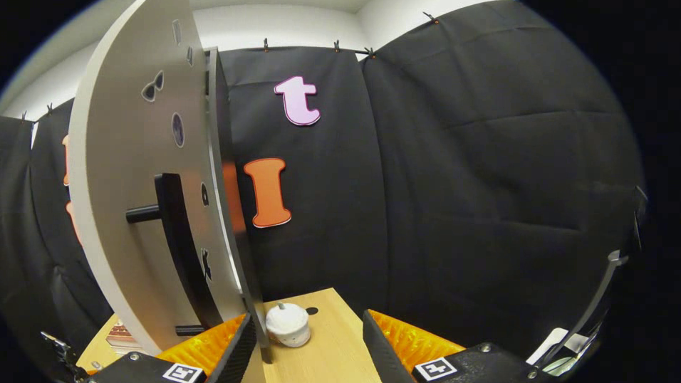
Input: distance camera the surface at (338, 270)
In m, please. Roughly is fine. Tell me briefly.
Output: The surface at (338, 270) lies at roughly 1.04 m from the camera.
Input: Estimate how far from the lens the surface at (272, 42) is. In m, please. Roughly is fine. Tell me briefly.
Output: The z-distance from the camera to the surface at (272, 42) is 1.13 m.
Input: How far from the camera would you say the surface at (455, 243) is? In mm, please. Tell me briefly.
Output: The surface at (455, 243) lies at roughly 808 mm from the camera.
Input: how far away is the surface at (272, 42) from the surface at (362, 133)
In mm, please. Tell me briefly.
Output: The distance of the surface at (362, 133) from the surface at (272, 42) is about 939 mm.
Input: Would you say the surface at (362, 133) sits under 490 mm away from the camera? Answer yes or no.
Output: no
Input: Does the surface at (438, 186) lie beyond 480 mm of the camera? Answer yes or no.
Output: yes
